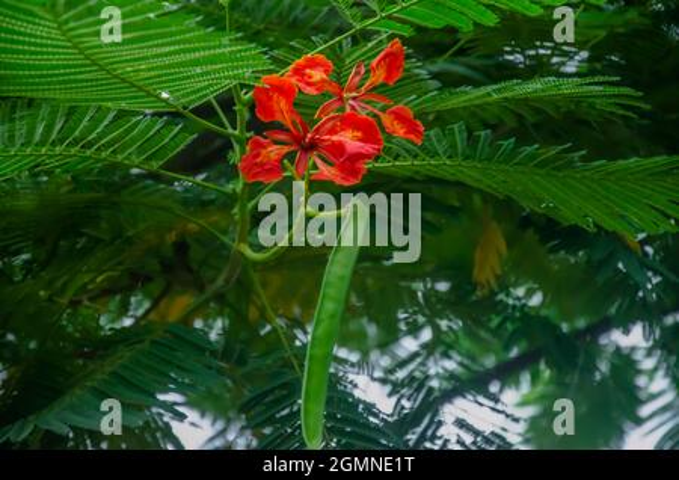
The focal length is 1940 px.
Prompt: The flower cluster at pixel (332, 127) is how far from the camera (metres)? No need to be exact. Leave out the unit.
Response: 1.5

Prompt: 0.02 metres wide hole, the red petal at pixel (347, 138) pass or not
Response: no

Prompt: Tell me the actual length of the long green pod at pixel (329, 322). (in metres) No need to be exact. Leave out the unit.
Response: 0.2

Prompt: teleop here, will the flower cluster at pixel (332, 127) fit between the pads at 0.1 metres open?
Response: no

